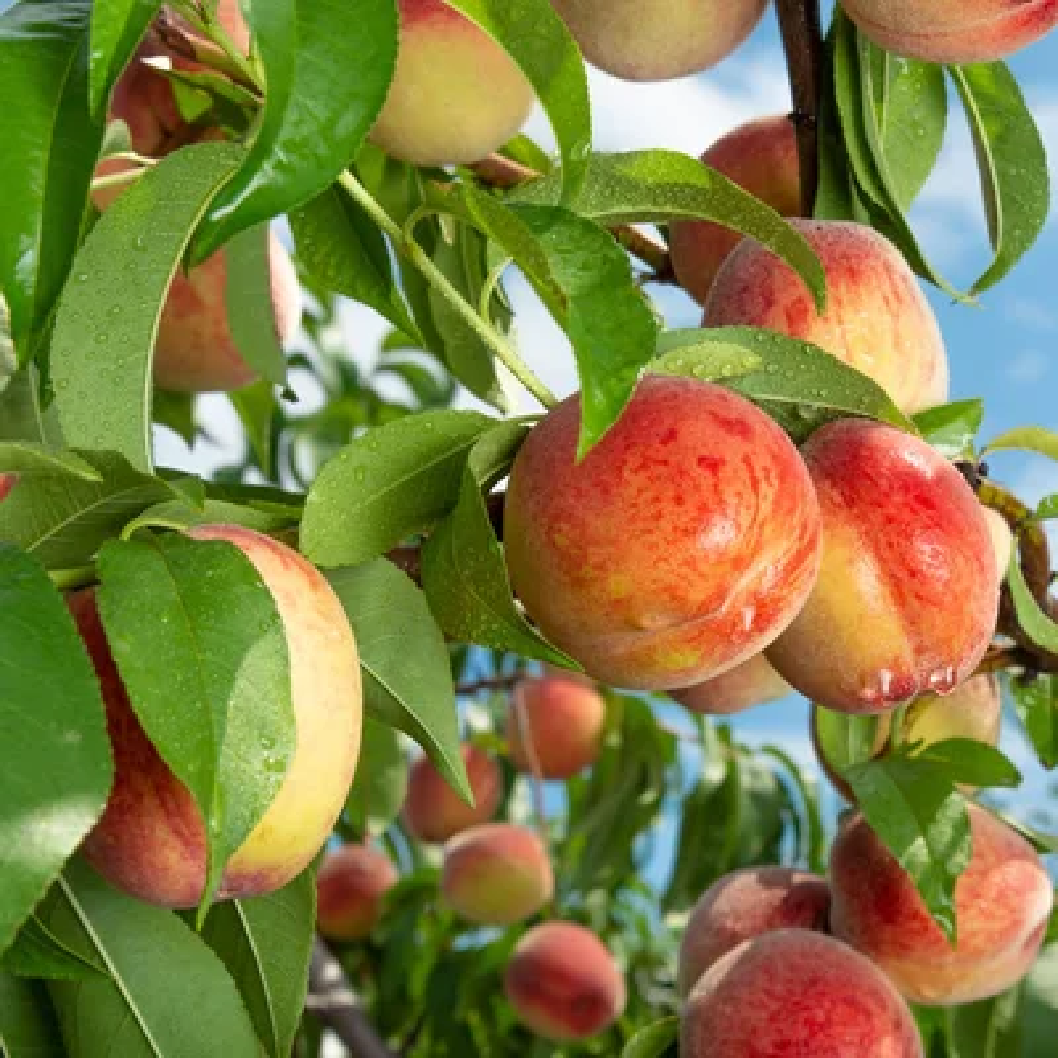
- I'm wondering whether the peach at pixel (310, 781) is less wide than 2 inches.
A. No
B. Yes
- A
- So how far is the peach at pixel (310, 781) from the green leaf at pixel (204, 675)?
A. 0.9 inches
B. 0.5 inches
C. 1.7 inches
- C
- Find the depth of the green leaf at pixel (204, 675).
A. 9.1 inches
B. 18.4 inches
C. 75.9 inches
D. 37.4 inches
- B
